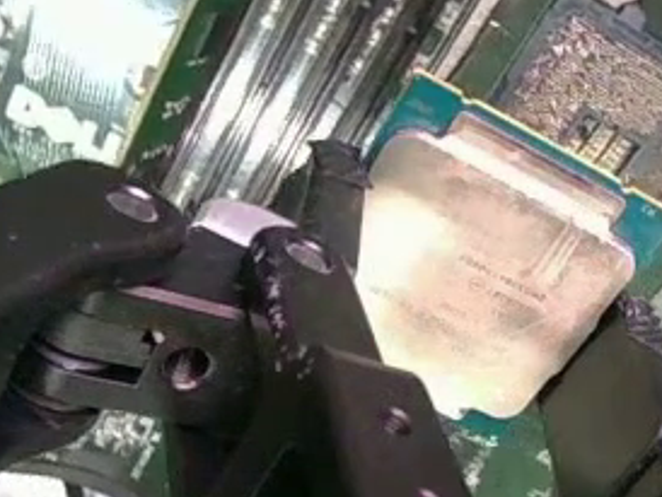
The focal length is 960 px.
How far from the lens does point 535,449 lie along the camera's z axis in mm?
242

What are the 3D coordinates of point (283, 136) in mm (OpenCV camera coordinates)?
(-10, -23, 207)

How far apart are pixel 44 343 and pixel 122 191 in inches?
0.75

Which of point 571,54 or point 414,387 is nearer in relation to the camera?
point 414,387

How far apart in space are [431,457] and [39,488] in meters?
0.226

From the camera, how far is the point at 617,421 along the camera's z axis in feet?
0.431

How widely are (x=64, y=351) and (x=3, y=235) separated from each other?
0.050 ft

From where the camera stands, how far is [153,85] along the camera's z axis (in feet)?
0.563

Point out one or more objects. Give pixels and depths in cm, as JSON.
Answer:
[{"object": "cpu", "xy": [491, 266], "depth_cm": 14.2}]

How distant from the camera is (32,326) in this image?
90 millimetres

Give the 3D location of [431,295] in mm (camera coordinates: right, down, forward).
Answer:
(15, 7, 146)

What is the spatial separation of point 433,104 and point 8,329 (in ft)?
0.232

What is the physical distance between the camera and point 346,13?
0.634 feet

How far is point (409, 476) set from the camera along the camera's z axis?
0.259ft

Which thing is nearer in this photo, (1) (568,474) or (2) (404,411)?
(2) (404,411)

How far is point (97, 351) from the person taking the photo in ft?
0.333

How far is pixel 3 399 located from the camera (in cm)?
9.8

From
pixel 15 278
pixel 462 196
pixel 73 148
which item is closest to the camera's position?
pixel 15 278
